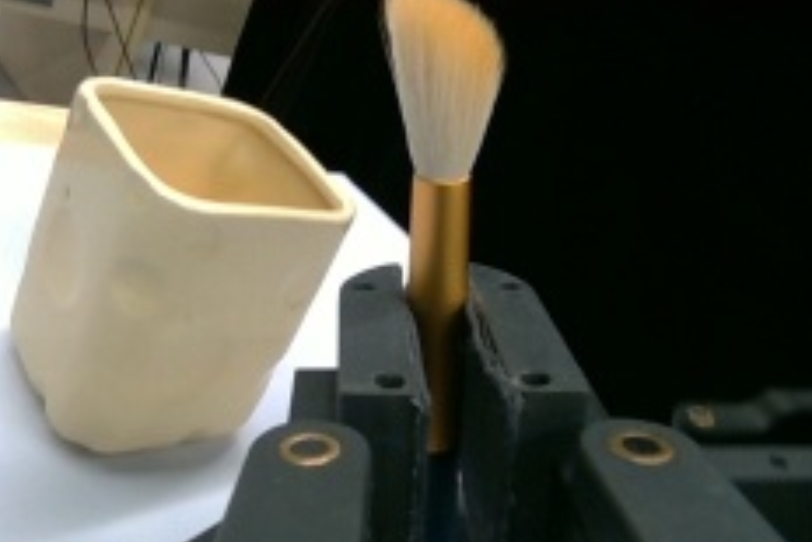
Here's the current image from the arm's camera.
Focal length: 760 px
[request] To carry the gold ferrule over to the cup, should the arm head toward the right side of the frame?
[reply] no
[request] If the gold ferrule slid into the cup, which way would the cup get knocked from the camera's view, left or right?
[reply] left
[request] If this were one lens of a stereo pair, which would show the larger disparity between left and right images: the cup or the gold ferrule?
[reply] the gold ferrule
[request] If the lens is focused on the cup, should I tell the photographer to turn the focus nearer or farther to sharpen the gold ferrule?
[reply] nearer
